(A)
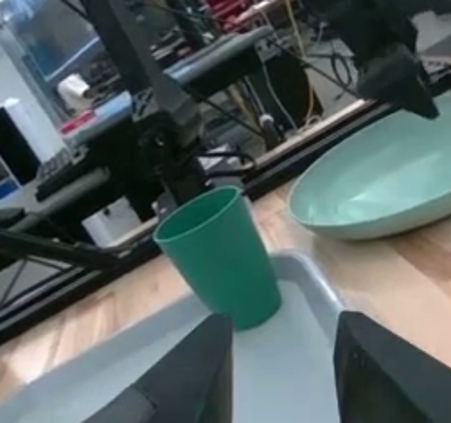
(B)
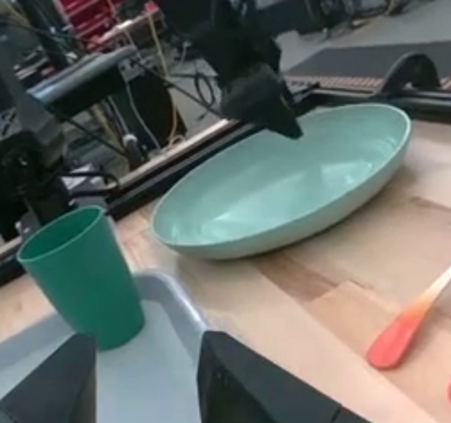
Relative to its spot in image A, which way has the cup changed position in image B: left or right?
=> left
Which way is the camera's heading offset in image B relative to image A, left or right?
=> right
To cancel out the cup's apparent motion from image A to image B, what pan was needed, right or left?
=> left
